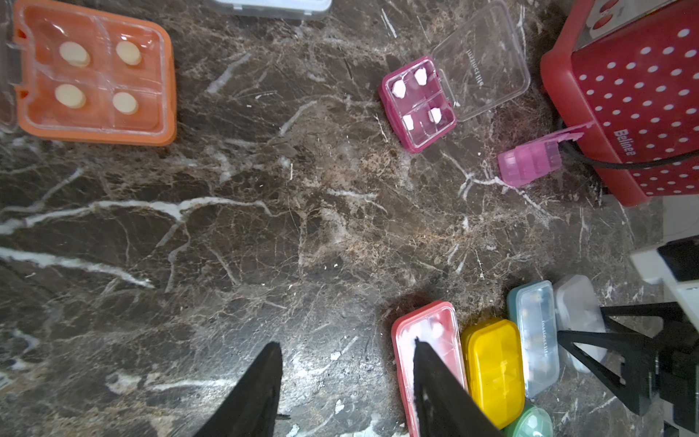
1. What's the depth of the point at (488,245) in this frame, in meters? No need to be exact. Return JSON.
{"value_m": 0.28}
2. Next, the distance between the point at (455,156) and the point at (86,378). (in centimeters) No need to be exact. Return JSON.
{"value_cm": 33}
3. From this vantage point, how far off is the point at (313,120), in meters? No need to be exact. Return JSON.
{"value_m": 0.20}
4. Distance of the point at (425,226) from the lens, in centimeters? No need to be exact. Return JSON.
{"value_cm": 24}
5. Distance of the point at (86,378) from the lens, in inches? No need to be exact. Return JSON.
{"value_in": 6}
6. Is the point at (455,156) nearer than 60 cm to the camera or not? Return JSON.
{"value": true}
